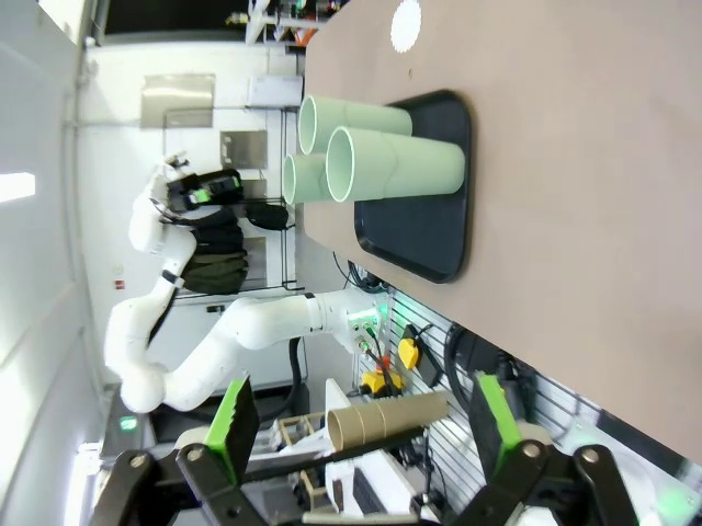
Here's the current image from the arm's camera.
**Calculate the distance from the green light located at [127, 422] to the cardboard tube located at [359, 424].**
About 177.8 inches.

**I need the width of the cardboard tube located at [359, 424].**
About 2.6 inches.

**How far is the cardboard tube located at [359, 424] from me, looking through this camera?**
About 28.4 inches.

